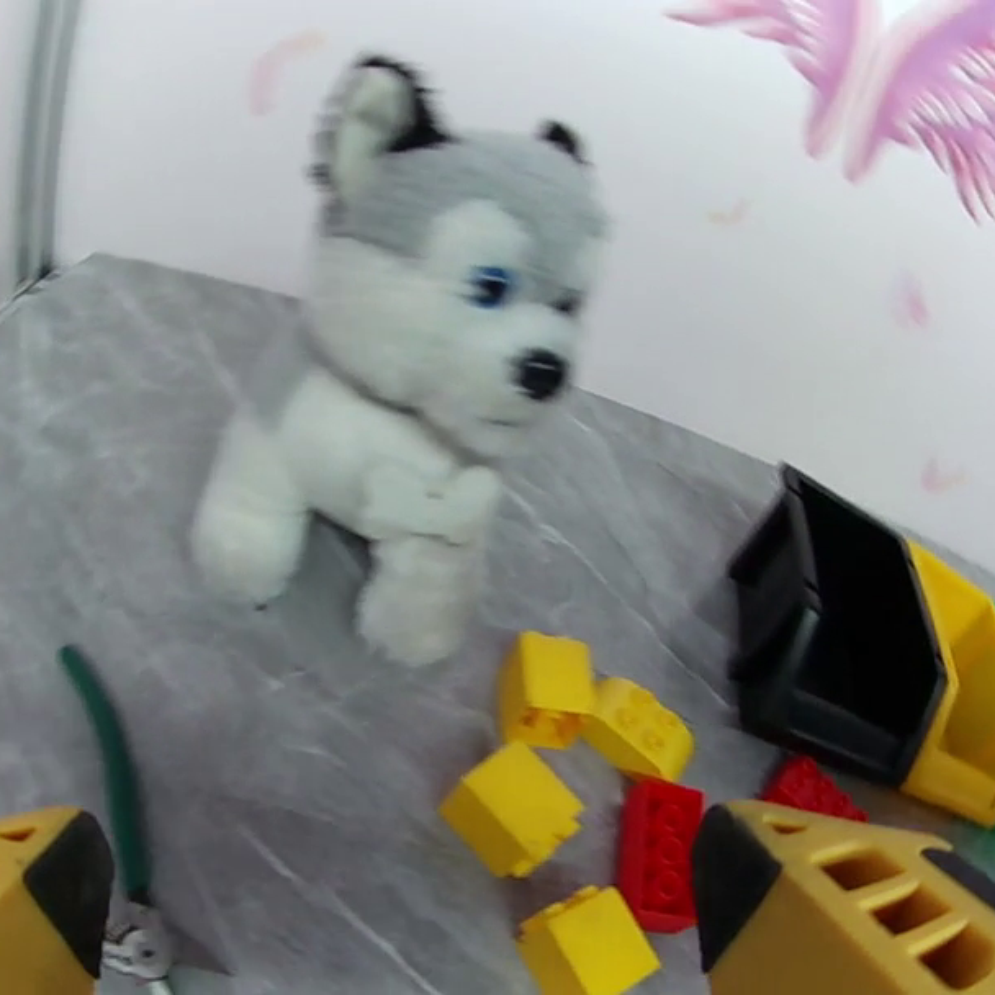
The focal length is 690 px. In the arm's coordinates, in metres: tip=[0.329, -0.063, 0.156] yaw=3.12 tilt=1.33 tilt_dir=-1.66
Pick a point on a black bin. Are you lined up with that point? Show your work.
Black bin: pixel (840, 671)
Going straight down, the gripper lands at: (281, 980)
Gap right in the image ≈ 0.343 m
Gap up in the image ≈ 0.173 m
Image right, in the arm's axes = (cos(yaw), sin(yaw)) = (cos(3.12), sin(3.12)) = (-1.000, 0.022)
Image up, in the arm's axes = (-sin(yaw), cos(yaw)) = (-0.022, -1.000)
Move = gap right × image right + gap up × image up = 0.343 × (-1.000, 0.022) + 0.173 × (-0.022, -1.000) = (-0.347, -0.165) m
Goal = tip + move = (0.329, -0.063) + (-0.347, -0.165) = (-0.018, -0.228) m
Distance to move = √((-0.347)² + (-0.165)²) = 0.384 m
Lined up (within 0.02 m)? 0.384 ≥ 0.02, so no
